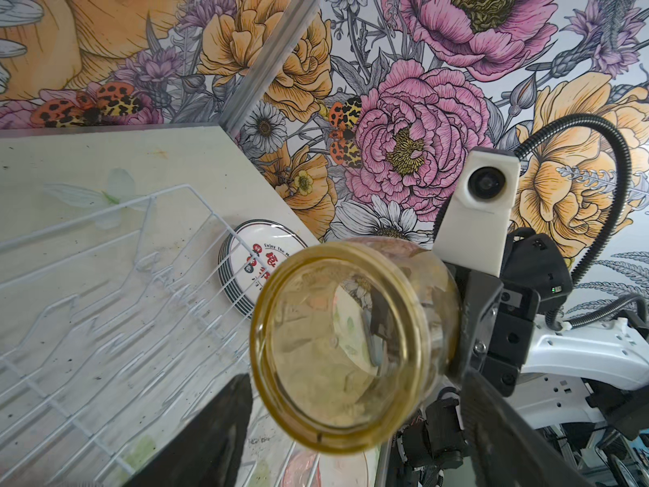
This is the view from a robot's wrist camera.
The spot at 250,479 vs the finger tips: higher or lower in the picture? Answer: Lower.
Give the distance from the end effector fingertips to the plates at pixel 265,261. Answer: About 44.8 cm.
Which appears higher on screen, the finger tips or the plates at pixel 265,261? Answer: The plates at pixel 265,261.
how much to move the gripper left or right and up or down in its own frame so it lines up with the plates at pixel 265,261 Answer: 16.7 cm left and 18.2 cm down.
